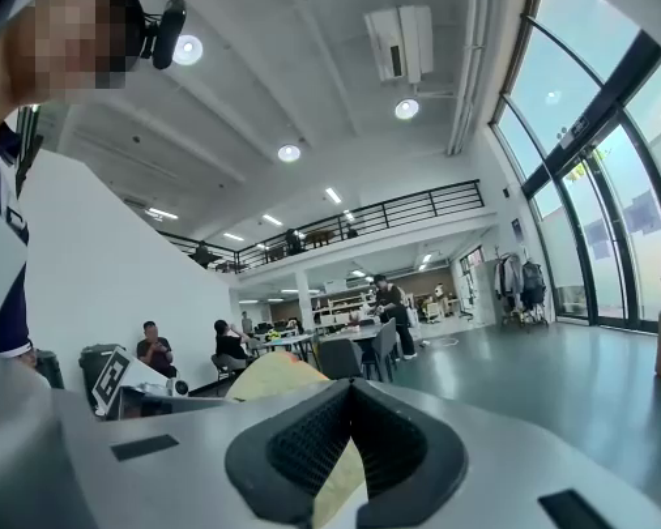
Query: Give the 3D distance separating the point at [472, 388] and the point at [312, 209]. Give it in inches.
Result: 277 in.
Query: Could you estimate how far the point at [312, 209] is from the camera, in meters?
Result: 7.34 m.
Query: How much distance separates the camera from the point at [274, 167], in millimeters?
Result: 6152 mm.
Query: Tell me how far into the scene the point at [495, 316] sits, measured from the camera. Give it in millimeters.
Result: 3567 mm.
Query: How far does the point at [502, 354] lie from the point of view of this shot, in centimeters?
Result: 199 cm.
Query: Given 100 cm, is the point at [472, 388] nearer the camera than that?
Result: No.
